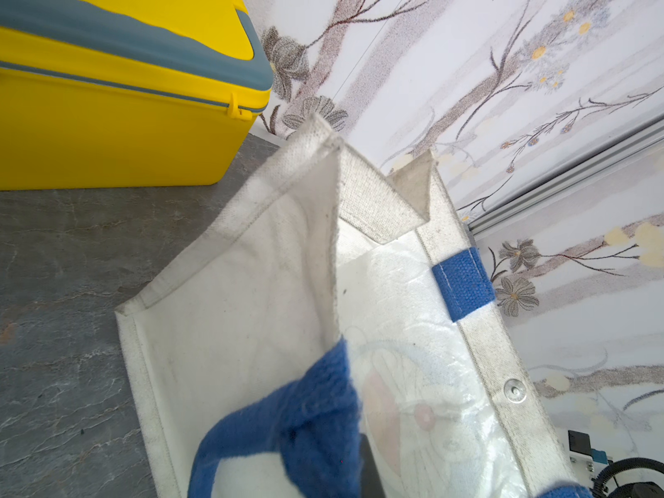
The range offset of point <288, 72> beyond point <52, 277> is 7.5 in.
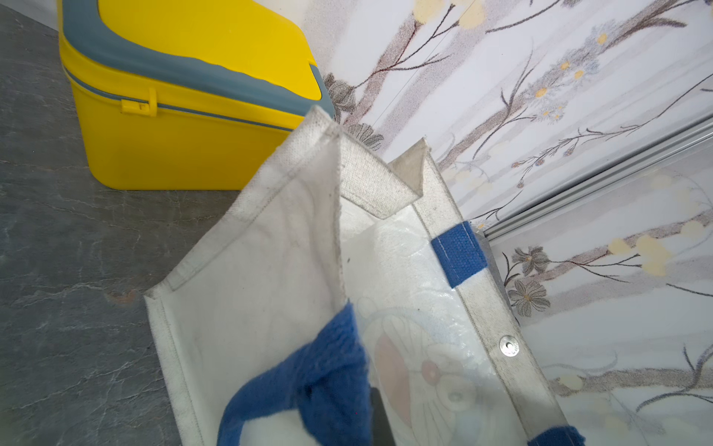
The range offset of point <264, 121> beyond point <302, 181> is 4.7 in.
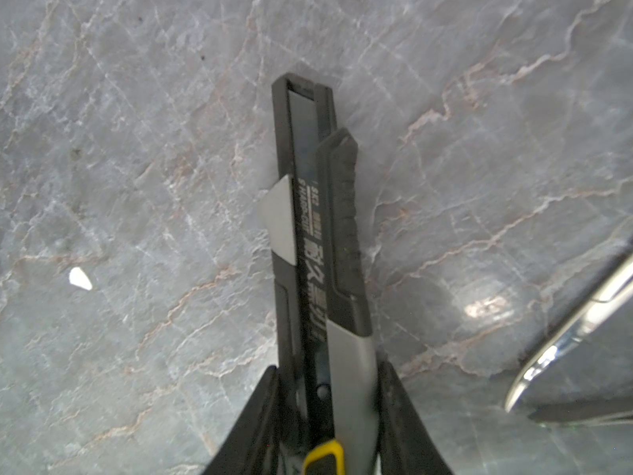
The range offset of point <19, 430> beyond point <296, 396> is 3.0 in.
